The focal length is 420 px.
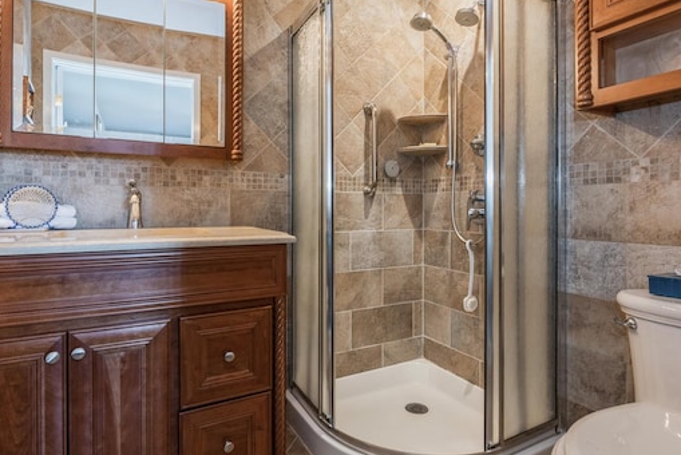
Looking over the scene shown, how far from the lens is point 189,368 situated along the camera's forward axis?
1.30 meters

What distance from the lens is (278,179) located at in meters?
2.09

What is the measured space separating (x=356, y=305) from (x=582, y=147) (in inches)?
51.0

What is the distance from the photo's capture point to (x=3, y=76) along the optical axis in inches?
57.7

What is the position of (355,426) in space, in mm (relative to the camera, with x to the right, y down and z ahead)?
(63, 876, 1901)

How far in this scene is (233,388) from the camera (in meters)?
1.38

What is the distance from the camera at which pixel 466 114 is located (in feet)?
6.77

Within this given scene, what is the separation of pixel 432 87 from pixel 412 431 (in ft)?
5.70

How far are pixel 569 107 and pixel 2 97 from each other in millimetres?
2193

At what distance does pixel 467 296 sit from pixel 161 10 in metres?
1.95

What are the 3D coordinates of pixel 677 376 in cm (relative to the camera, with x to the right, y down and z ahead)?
(97, 42, 125)

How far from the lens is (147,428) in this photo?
1.26m

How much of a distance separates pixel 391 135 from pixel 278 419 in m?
1.50

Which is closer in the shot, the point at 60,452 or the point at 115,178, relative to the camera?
the point at 60,452

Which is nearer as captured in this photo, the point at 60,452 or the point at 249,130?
the point at 60,452

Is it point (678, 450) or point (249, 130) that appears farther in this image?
point (249, 130)

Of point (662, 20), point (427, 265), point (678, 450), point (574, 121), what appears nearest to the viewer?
point (678, 450)

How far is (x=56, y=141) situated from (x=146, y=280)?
31.6 inches

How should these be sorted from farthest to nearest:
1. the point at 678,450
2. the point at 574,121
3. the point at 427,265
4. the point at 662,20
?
the point at 427,265
the point at 574,121
the point at 662,20
the point at 678,450

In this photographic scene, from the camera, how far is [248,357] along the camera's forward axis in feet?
4.61

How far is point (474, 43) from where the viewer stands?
191 cm

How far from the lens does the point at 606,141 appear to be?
1.61m

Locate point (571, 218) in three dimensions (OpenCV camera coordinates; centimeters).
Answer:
(95, -4, 174)
